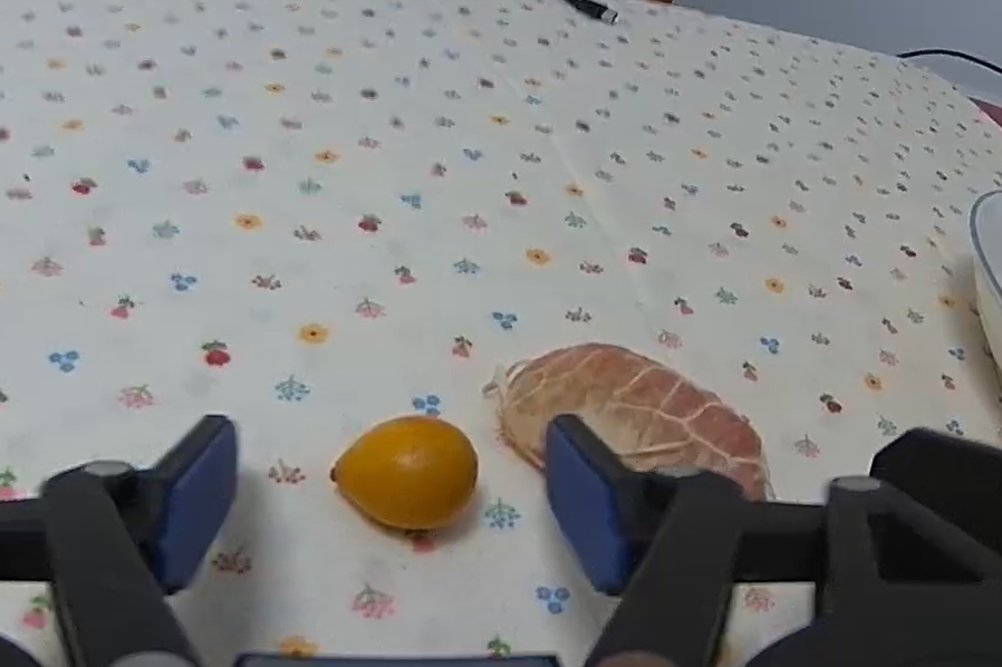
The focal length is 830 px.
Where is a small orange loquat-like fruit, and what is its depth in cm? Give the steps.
Location: (407, 475)
Endpoints: (367, 519), (458, 428)
Size in pixels = sqrt((458 - 367)^2 + (519 - 428)^2) = 129 px
True size ≈ 2.6 cm
Distance from the camera = focal length * true size / size in pixels = 830 * 2.6 / 129 = 16.7 cm
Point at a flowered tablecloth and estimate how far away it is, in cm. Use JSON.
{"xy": [204, 183], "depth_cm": 25.4}
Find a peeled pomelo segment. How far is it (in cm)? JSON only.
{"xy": [639, 417], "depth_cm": 18.1}
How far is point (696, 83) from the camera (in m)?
0.40
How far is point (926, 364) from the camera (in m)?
0.24
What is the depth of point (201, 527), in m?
0.12
